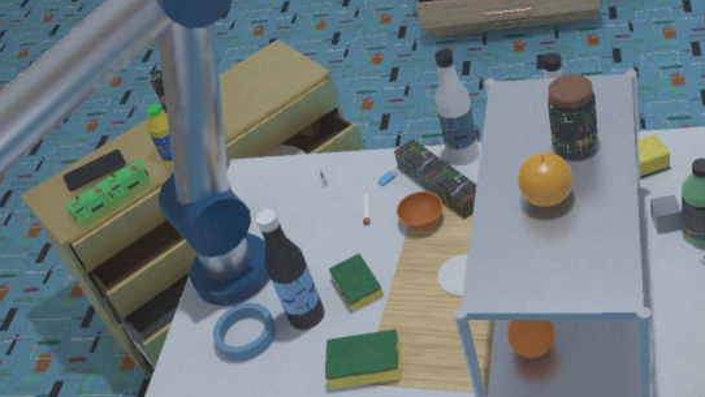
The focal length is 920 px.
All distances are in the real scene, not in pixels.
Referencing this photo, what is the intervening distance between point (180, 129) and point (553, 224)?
568mm

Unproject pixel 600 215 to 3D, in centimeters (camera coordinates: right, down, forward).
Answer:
(32.4, 2.3, 119.0)

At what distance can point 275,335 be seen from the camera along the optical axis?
4.935 feet

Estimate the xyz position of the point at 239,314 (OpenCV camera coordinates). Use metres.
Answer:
(-0.182, 0.188, 1.538)

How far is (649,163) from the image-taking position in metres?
1.54

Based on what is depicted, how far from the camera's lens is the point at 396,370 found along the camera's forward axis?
1.37 m

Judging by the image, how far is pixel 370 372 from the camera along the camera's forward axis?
1.38m

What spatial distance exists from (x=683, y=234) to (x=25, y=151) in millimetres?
986

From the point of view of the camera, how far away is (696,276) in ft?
4.56

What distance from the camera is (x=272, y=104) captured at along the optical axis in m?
2.42

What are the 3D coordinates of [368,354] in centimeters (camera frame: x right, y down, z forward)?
(2.5, 23.3, 139.4)

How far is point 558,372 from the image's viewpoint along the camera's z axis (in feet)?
4.31

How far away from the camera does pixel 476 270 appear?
1174 mm

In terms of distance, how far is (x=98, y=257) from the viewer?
2.28 metres
